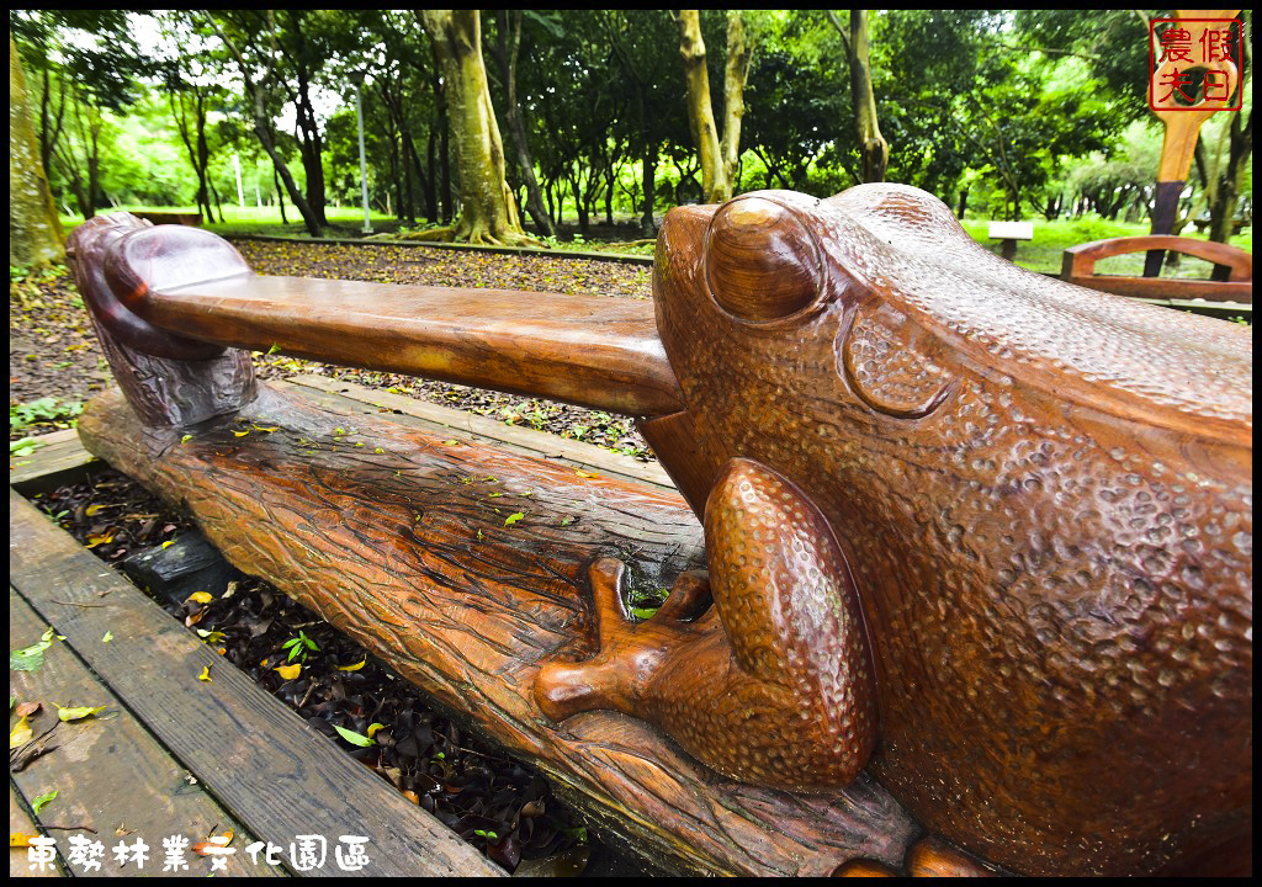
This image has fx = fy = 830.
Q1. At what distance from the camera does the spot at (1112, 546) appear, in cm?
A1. 80.6

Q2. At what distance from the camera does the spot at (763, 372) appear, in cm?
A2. 101.4

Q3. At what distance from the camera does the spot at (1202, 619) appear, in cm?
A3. 76.8

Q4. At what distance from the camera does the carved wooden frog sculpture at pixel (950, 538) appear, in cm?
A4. 88.4

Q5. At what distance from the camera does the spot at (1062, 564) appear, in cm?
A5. 82.5

